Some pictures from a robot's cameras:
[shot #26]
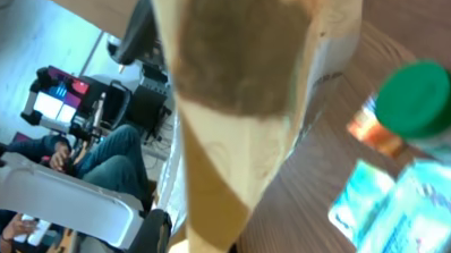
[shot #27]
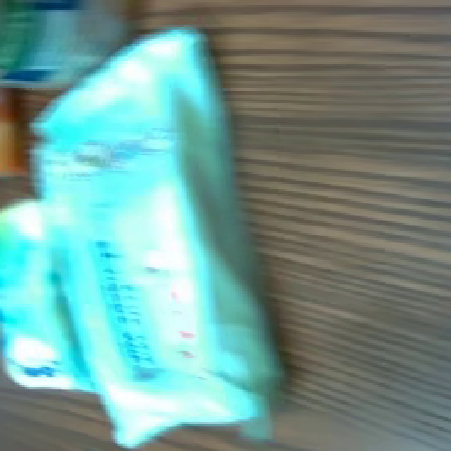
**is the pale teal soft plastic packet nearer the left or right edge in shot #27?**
left

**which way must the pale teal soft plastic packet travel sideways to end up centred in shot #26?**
left

